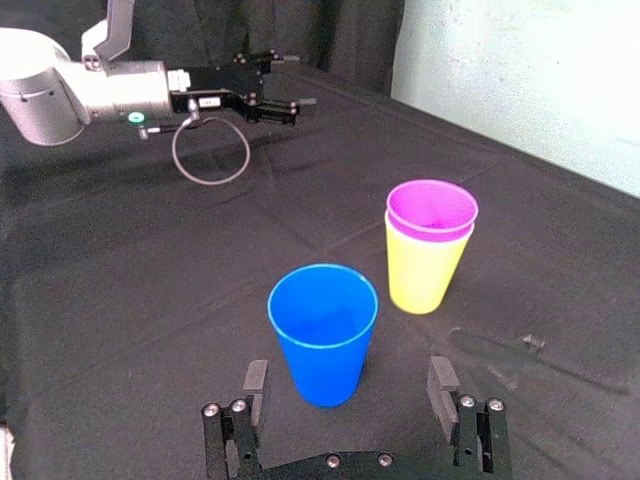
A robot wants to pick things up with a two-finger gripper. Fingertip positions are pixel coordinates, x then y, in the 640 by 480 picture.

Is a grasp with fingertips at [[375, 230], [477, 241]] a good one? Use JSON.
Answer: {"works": true}

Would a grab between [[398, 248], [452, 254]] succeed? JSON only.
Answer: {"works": false, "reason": "too_narrow"}

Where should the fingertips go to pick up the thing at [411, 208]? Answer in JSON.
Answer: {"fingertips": [[371, 226], [483, 245]]}

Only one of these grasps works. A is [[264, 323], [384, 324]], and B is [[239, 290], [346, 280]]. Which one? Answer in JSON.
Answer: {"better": "A", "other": "slips"}

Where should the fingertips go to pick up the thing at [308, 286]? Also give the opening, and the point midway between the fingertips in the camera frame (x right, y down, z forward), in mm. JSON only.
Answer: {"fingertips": [[256, 334], [392, 329]], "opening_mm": 85, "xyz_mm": [0, 54, 246]}

